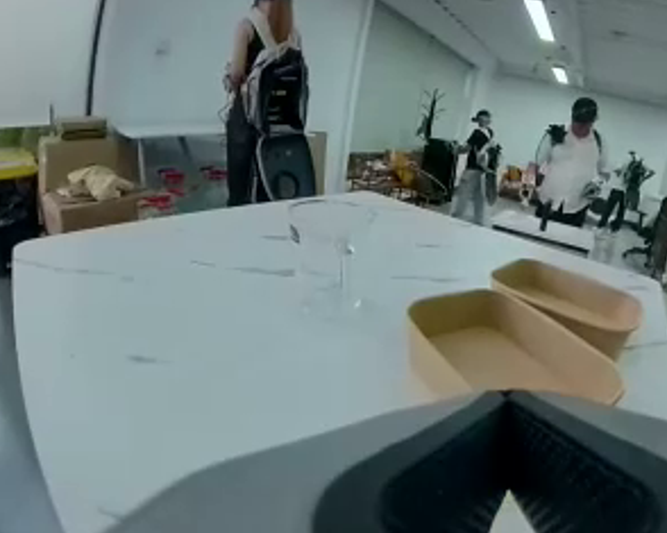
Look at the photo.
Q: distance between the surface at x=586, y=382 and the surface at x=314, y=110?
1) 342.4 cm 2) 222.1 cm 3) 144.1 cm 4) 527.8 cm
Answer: 1)
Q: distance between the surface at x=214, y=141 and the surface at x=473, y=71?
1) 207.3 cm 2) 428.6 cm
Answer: 2)
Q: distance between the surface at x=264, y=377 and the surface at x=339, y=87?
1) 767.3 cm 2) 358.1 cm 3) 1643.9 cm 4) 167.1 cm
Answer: 2)
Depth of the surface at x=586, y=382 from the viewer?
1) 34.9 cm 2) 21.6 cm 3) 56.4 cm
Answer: 2)
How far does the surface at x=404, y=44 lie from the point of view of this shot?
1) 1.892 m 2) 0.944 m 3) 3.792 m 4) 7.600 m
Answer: 3)
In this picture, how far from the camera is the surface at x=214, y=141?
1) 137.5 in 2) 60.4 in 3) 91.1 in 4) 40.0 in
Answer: 3)
